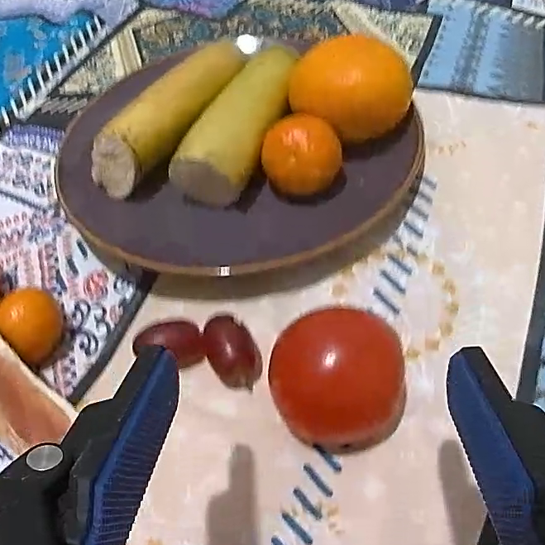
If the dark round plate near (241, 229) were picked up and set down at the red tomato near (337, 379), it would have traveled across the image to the right.
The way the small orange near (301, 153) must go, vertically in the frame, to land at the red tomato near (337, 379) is down.
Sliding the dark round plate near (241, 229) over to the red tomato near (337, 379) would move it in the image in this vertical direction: down.
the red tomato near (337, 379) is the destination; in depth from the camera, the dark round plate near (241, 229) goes closer
